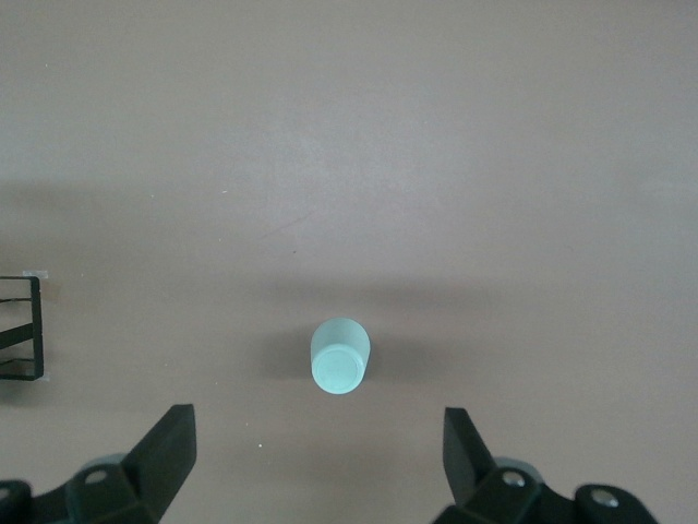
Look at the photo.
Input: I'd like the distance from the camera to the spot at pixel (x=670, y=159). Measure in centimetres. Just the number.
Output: 50.3
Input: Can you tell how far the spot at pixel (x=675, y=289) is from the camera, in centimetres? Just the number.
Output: 52.0
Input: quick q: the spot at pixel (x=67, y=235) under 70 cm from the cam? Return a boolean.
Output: True
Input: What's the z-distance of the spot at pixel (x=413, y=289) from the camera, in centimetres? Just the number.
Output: 52.3
